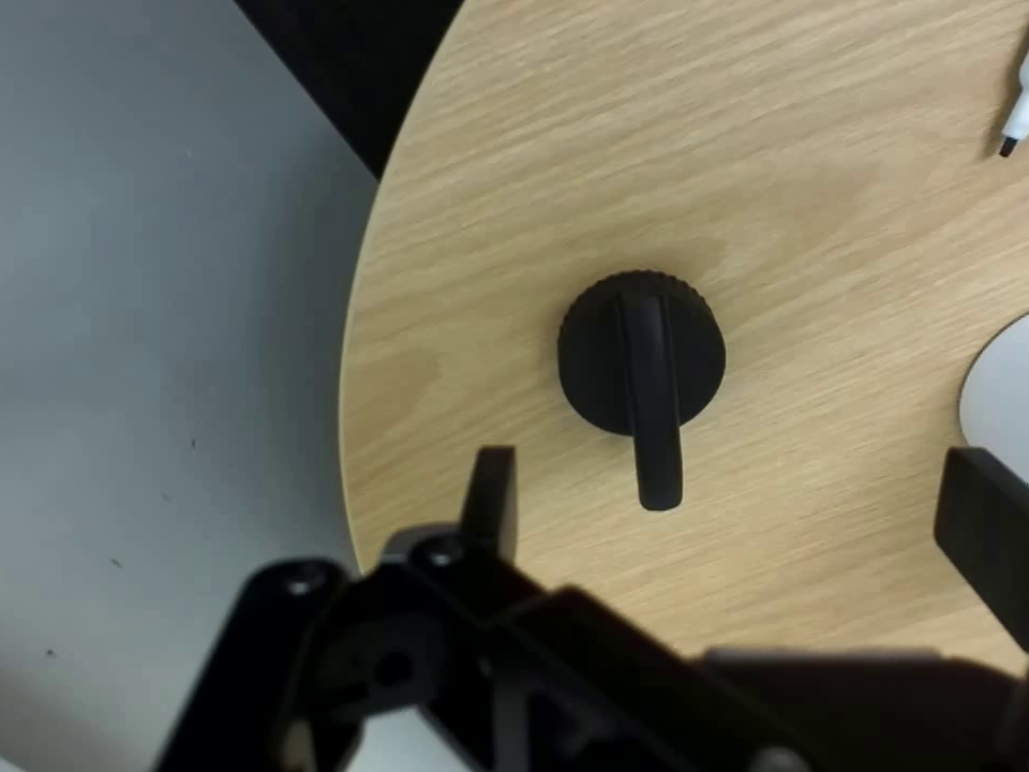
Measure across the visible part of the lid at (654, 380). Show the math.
Real size ≈ 6.5 cm
Opposite edges: (592, 425), (720, 333)
Size in the image = sqrt((720 - 592)^2 + (425 - 333)^2) = 158 px
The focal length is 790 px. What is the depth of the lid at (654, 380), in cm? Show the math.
Depth = focal length * real size / size in the image = 790 * 6.5 / 158 = 32.5 cm
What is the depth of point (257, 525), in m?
0.44
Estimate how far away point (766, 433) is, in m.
0.36
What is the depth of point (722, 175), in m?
0.30
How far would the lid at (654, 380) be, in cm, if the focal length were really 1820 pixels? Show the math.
Depth = focal length * real size / size in the image = 1820 * 6.5 / 158 = 74.9 cm
